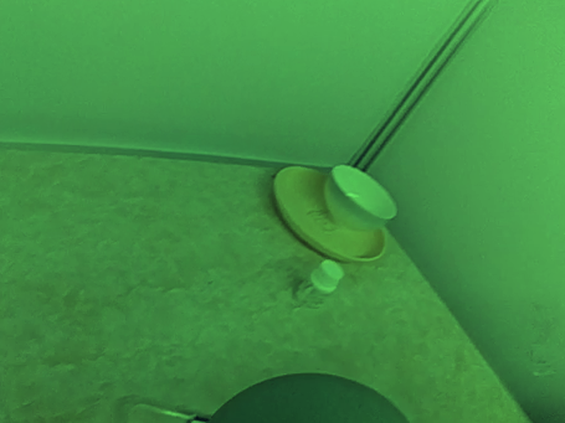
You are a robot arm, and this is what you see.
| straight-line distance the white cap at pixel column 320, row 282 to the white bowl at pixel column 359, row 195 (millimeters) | 236 |
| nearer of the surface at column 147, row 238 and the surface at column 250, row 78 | surface at column 147, row 238 |
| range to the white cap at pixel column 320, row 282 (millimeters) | 488 |
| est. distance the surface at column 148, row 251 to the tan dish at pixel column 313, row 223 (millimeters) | 276 |
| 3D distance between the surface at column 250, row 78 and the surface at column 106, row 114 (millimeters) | 210 |
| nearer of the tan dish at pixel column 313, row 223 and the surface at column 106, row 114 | surface at column 106, row 114 |
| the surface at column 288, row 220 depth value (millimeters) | 603 |
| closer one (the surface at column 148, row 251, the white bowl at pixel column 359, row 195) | surface at column 148, row 251 |
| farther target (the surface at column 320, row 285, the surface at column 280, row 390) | surface at column 320, row 285 |
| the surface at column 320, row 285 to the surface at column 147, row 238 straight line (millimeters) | 201 |
